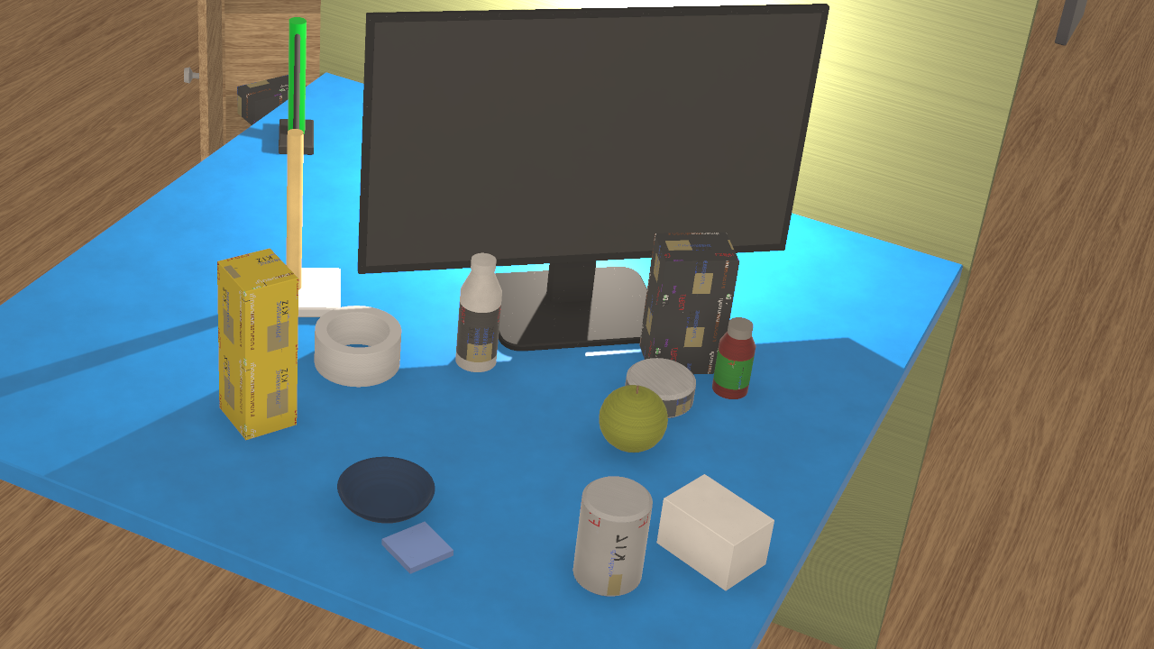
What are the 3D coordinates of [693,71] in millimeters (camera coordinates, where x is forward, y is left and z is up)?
(2256, -142, 307)

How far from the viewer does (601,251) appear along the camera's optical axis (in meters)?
2.373

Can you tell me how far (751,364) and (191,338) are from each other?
68.8 centimetres

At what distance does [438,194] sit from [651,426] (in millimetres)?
395

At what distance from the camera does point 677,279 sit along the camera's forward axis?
88.15 inches

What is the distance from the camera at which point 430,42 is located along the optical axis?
2.146 meters

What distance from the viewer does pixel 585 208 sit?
2.330 metres

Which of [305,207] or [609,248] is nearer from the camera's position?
[609,248]

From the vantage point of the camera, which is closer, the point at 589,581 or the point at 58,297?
the point at 589,581

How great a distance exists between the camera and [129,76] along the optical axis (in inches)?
175.69

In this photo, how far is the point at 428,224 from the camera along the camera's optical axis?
2286 mm

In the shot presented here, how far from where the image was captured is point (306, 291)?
2.371 metres

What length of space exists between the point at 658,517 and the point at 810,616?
102.7cm

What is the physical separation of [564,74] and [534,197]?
0.171 meters

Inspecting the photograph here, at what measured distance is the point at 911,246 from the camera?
2630 mm

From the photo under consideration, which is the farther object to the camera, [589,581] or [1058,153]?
[1058,153]

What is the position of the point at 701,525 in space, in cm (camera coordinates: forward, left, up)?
(198.5, -13.3, -21.5)
